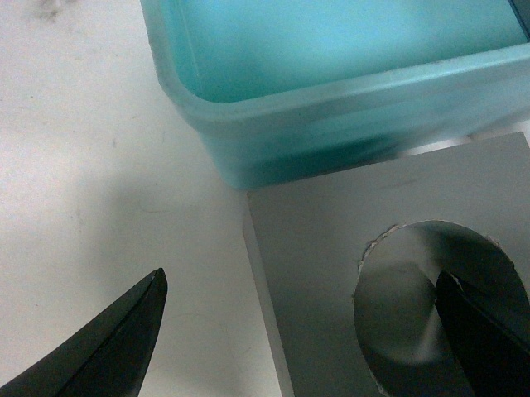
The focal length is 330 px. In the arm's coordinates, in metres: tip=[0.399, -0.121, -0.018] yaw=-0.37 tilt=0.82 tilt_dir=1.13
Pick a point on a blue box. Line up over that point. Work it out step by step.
Blue box: at (332, 107)
Spot straight below the gripper: (293, 272)
Error right in the image ≈ 0.005 m
Error up in the image ≈ 0.039 m
Image right, in the arm's axes = (cos(yaw), sin(yaw)) = (cos(-0.37), sin(-0.37)) = (0.932, -0.362)
Image up, in the arm's axes = (-sin(yaw), cos(yaw)) = (0.362, 0.932)
Move = error right · image right + error up · image up = 0.005 · (0.932, -0.362) + 0.039 · (0.362, 0.932) = (0.019, 0.035) m
Target = tip + move = (0.399, -0.121) + (0.019, 0.035) = (0.418, -0.086) m
Length of the move = √(0.019² + 0.035²) = 0.040 m
Lined up already (within 0.02 m)? 0.040 ≥ 0.02, so no
